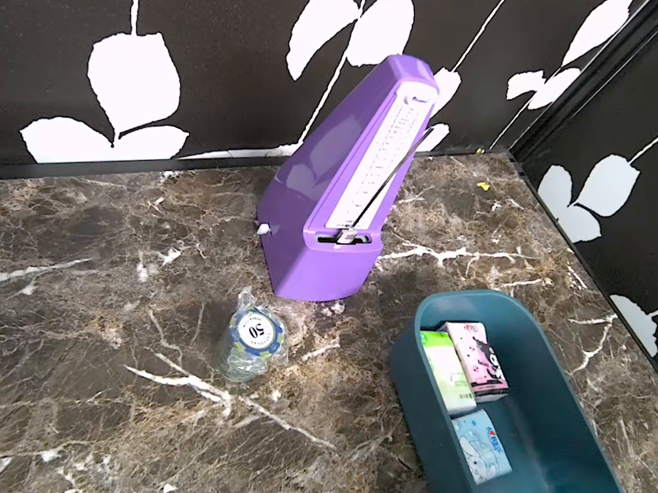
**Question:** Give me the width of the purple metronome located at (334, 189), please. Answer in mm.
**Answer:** I'd estimate 98 millimeters.

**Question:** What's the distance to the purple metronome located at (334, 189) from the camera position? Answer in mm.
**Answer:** It's roughly 351 millimeters from the lens.

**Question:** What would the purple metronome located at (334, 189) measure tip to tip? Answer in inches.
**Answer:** Probably 7.7 inches.

